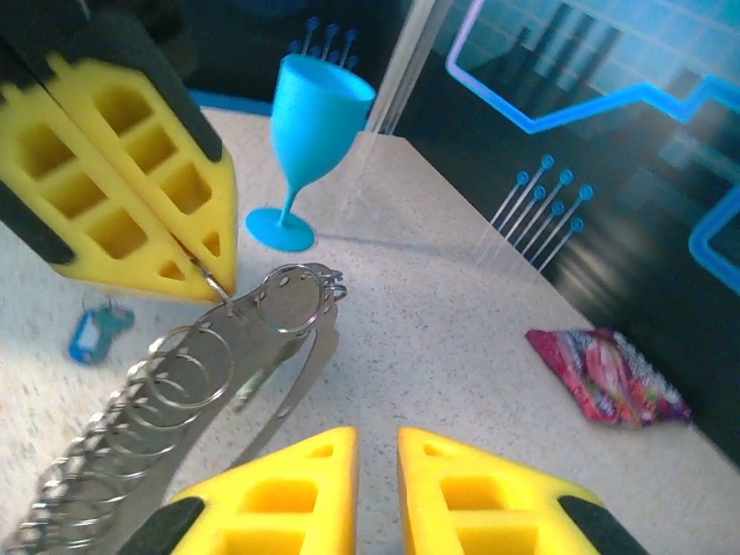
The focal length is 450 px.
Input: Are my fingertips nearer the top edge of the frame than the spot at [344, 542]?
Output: yes
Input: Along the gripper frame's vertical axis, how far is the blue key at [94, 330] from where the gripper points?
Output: 0.093 m down
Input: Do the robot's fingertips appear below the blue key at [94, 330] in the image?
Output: yes
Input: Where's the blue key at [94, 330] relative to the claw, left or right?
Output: left
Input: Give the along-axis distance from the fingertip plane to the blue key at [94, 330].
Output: 0.192 m
